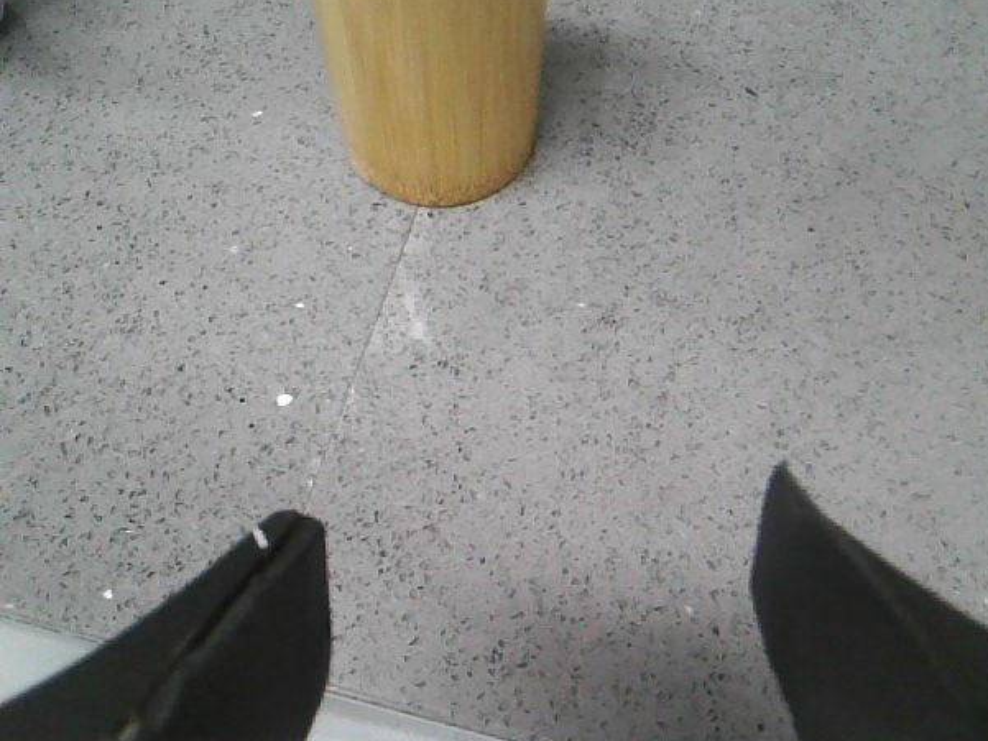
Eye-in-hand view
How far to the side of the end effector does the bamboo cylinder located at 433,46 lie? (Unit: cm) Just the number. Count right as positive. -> -3.2
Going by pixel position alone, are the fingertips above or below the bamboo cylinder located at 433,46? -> below
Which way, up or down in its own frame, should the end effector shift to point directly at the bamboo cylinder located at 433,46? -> up
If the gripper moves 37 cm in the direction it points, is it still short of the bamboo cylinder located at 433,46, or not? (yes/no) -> no
